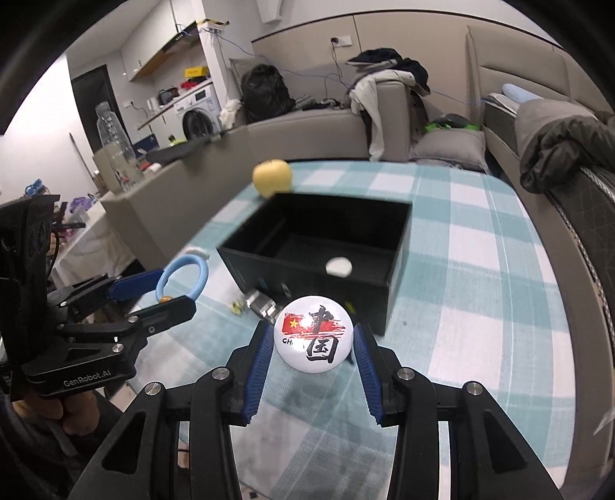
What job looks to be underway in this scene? Someone seems to be using hand-held grippers to pick up small items from the table, perhaps to put them in the box.
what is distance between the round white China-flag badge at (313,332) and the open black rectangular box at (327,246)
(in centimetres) 19.7 centimetres
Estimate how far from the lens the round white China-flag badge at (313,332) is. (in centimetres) 11.9 centimetres
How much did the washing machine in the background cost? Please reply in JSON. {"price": null, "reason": "The photo doesn't show what it cost, so I can't tell."}
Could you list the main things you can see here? Grippers, round badge, black box, yellow object, light blue ring, checked tablecloth, sofa, backpack, washing machine, plastic bottle, bed, clothes
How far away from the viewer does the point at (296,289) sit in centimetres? 21.1 centimetres
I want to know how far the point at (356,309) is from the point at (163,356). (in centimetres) 22.9 centimetres
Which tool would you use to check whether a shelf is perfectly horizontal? A spirit level
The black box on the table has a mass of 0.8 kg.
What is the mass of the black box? 0.8 kg
